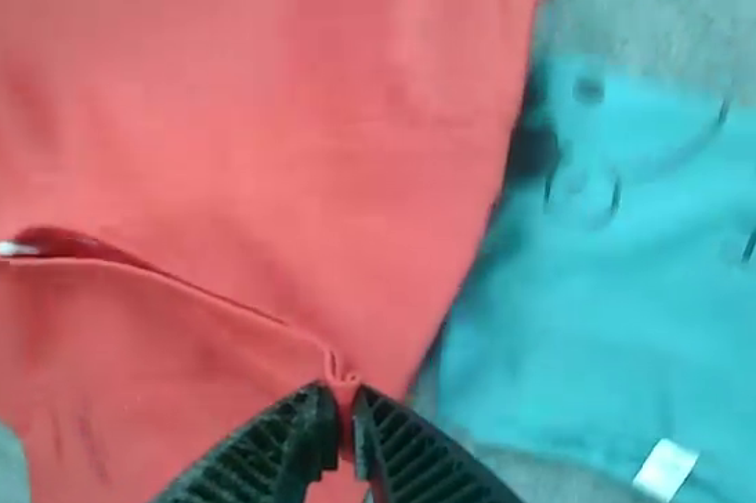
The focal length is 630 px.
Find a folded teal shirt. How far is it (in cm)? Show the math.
Pixel: (662, 315)
Edge pixels: (620, 479), (752, 107)
Apparent size = sqrt((752 - 620)^2 + (479 - 107)^2) = 395 px
Physical size: about 13.9 cm
Depth = focal length * physical size / apparent size = 630 * 13.9 / 395 = 22.2 cm
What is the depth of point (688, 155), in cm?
22.1
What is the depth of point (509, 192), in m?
0.218
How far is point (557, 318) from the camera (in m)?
0.214
